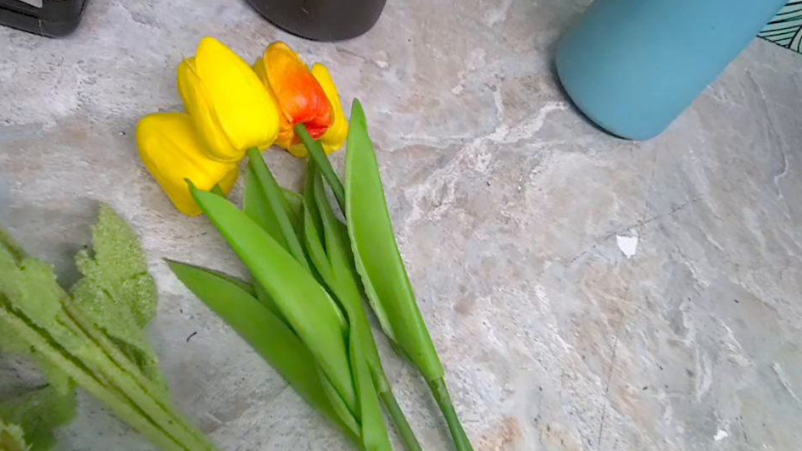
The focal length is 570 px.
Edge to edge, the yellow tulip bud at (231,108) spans 3 cm.
